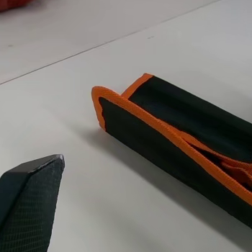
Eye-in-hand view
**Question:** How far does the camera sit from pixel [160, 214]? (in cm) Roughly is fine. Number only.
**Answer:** 19

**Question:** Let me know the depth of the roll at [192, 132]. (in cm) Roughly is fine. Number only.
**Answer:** 24

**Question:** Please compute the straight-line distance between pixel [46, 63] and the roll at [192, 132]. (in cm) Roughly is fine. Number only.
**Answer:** 19

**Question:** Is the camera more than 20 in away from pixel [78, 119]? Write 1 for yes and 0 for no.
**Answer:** 0

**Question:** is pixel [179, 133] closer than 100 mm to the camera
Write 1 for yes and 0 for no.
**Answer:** 0

